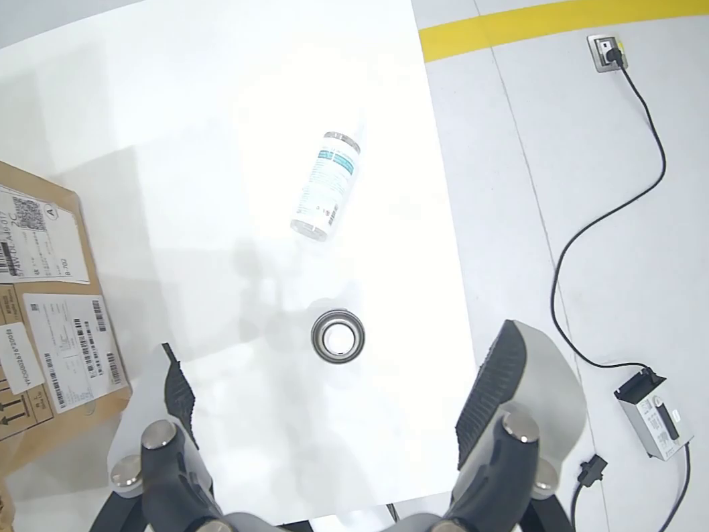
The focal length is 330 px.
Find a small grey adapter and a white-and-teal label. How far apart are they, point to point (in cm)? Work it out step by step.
Small grey adapter: pixel (654, 419), depth: about 90.9 cm
White-and-teal label: pixel (325, 186), depth: about 30.1 cm
Offset across the image: about 104.4 cm
Depth offset = 90.9 - 30.1 = 60.8 cm
Distance = sqrt(offset across the image^2 + depth offset^2) = sqrt(104.4^2 + 60.8^2) = 120.8 cm
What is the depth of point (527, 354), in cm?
8.4
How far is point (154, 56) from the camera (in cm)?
32.7
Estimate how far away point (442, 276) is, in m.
0.35
